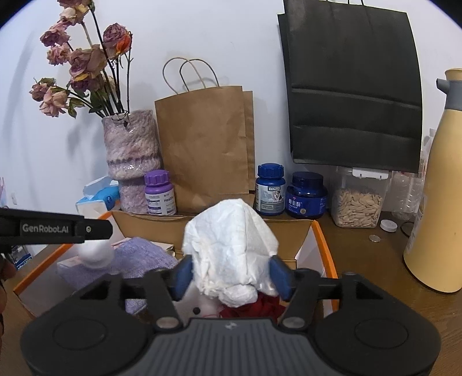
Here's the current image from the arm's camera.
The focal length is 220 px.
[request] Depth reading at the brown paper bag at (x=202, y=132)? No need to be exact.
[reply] Roughly 16 inches.
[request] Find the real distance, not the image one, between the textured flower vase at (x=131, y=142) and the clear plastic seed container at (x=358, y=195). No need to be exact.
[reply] Roughly 18 inches.
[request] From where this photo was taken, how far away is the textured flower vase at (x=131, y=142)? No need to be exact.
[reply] Roughly 16 inches.
